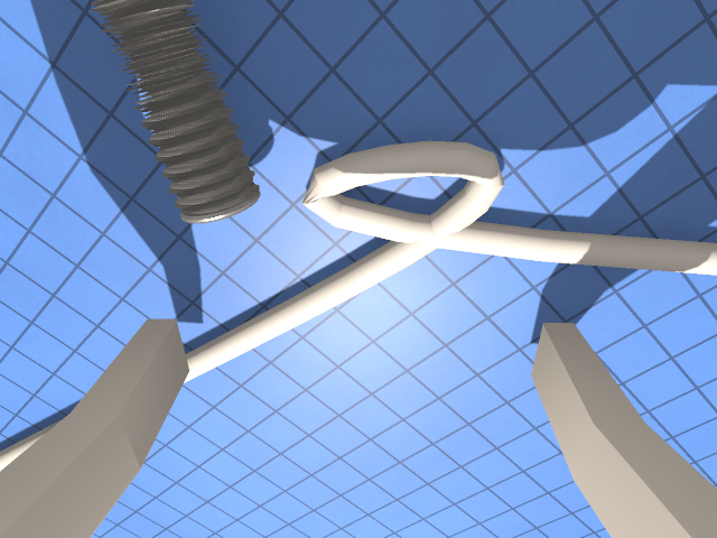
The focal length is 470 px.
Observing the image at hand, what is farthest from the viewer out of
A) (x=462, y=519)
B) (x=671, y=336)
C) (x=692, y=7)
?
(x=462, y=519)

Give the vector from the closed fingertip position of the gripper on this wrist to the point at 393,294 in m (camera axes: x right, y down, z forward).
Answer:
(0.009, -0.012, 0.003)

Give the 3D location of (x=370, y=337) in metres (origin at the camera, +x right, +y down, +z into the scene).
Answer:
(0.003, 0.017, 0.118)

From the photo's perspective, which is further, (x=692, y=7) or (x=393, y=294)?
(x=393, y=294)

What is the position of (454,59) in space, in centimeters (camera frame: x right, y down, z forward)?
(1.7, -3.8, 8.5)

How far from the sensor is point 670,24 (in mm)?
80

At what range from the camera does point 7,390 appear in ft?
0.456

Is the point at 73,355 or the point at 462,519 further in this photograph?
the point at 462,519

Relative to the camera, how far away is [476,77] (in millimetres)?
86

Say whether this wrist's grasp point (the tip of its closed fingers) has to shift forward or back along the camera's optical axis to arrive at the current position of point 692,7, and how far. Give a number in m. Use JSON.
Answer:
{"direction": "back", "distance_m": 0.030}

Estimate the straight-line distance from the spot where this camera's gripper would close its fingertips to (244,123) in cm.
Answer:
5.5

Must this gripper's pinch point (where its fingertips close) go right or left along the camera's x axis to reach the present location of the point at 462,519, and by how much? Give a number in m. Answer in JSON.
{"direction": "right", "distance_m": 0.034}

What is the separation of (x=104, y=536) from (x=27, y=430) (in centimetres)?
5.7

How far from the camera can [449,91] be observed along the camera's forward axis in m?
0.088

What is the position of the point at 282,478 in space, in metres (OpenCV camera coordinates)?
(-0.024, 0.067, 0.149)

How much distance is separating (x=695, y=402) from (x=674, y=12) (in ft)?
0.309

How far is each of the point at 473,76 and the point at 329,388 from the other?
85 mm

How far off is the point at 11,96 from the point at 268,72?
0.176ft

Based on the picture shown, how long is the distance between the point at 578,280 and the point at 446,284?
0.096 ft

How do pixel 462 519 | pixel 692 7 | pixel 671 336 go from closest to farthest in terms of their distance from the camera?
pixel 692 7
pixel 671 336
pixel 462 519

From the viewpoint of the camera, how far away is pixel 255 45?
86 millimetres

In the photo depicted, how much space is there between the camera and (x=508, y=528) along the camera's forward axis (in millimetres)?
153

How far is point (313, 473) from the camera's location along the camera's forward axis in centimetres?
14.7

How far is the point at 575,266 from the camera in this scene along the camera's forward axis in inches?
4.09

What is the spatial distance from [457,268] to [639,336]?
4.8cm

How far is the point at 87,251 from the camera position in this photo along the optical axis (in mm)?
112
